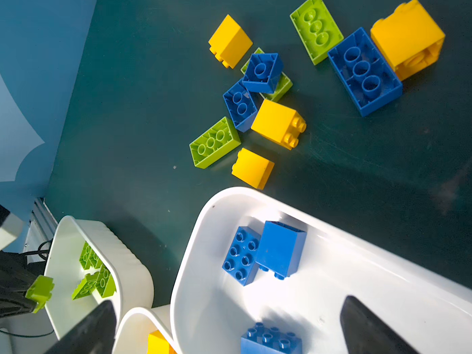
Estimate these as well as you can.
Operator: If a spotlight crossed the photo starting at the left edge, would it light the yellow brick seen at (407,35) after or before lighting the centre?
Robot: after
Operator: Would pulling the yellow brick seen at (407,35) to the left bring it closer to the centre of the photo?
Robot: yes
Operator: Passing an item from the spot of the blue brick seen at (371,82) to the spot of the chunky yellow-orange plastic brick seen at (252,168), which image direction does it move: right or left?
Robot: left
Operator: If this image had been mistakenly mirrored left-to-right, on which side of the chunky yellow-orange plastic brick seen at (252,168) would the blue brick seen at (371,82) appear, right or left?
Robot: left
Operator: A helper must lay a rope straight from the camera to one object. Which requires the shortest rope, the yellow brick seen at (407,35) or the chunky yellow-orange plastic brick seen at (252,168)?
Robot: the yellow brick
